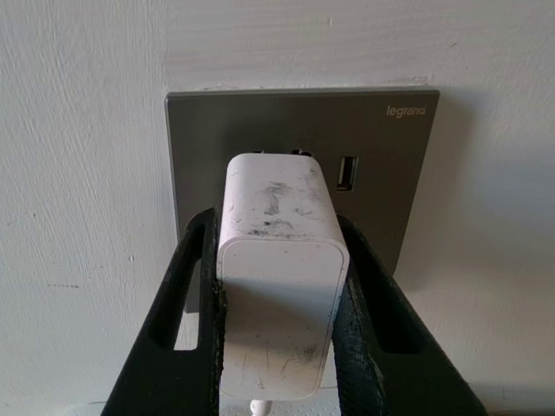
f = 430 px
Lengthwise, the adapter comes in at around 7.0cm.
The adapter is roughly 2.9cm across.
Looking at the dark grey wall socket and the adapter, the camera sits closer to the adapter.
